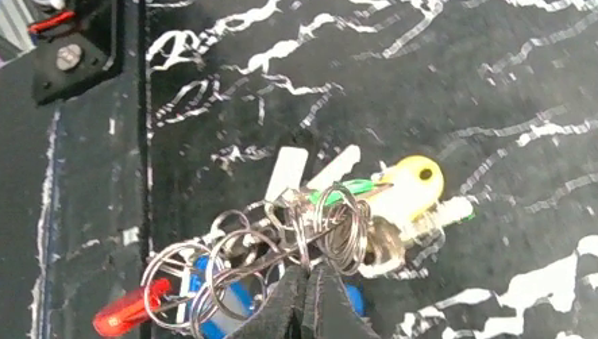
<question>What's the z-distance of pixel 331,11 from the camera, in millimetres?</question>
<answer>319</answer>
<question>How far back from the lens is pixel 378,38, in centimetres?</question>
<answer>29.6</answer>
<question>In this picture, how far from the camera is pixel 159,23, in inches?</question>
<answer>15.0</answer>
